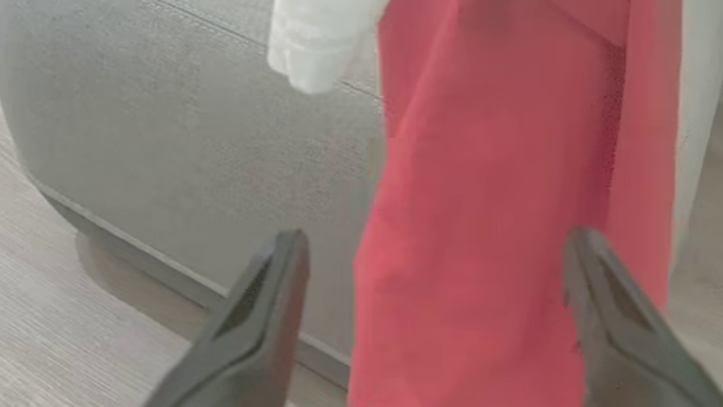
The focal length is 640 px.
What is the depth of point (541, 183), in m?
0.217
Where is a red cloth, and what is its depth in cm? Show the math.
Position in the image: (530, 61)
Edge pixels: (386, 160), (672, 174)
Span in pixels = sqrt((672 - 386)^2 + (174 - 160)^2) = 286 px
Actual span: about 9.8 cm
Distance from the camera = focal length * actual span / span in pixels = 640 * 9.8 / 286 = 21.9 cm
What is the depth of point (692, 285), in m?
0.872
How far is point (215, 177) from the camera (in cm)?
47.4
